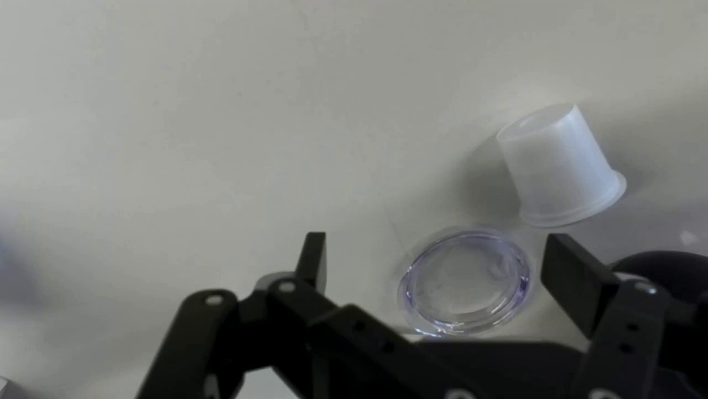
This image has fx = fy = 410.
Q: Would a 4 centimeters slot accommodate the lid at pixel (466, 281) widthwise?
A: No
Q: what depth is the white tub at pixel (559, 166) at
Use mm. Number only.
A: 182
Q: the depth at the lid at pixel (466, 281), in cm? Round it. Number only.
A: 26
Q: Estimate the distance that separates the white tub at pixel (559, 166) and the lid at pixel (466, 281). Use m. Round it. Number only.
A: 0.10
